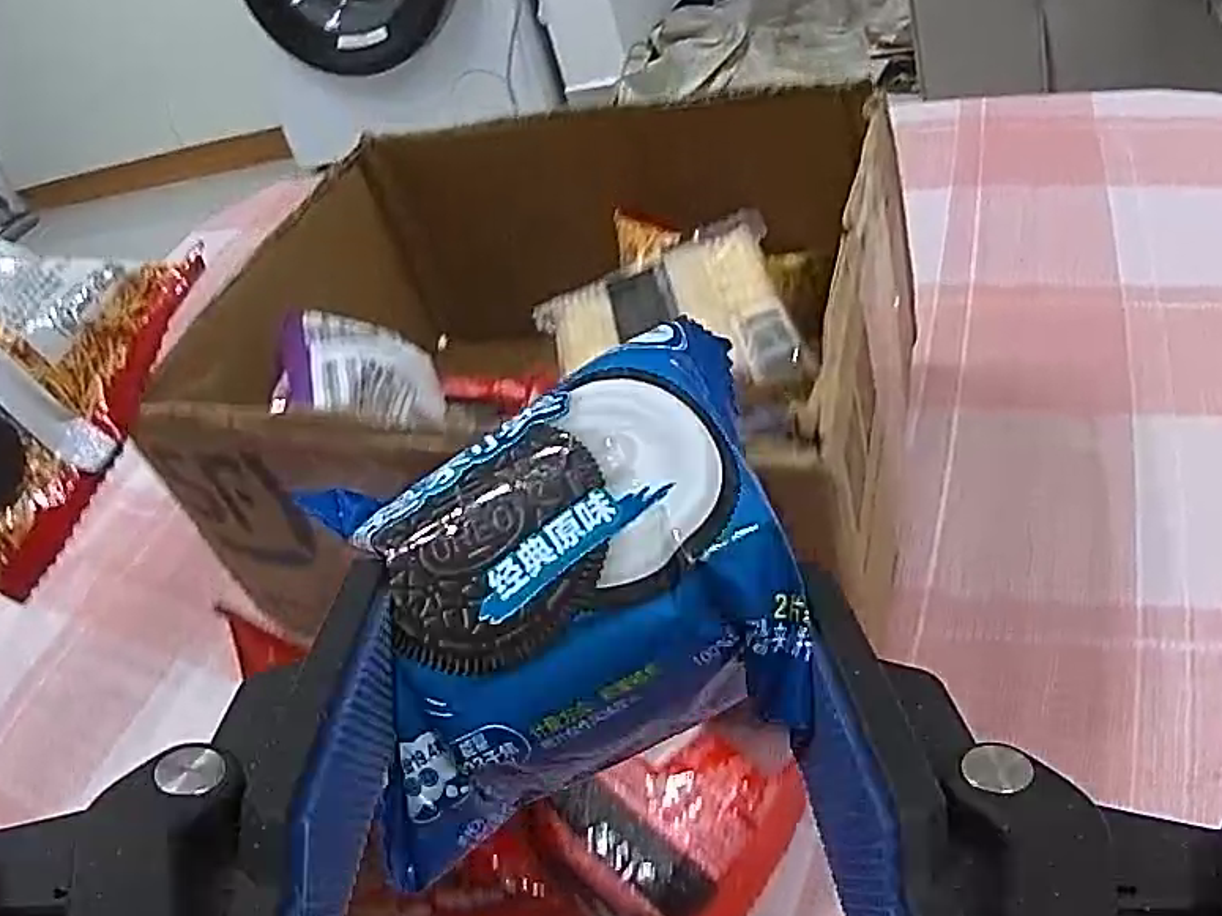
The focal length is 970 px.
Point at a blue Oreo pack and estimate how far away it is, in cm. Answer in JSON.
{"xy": [592, 579], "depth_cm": 10.4}
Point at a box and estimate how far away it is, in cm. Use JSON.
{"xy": [434, 237], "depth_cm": 36.6}
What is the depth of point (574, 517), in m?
0.11
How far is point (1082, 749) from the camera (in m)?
0.19
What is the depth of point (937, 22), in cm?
124.6
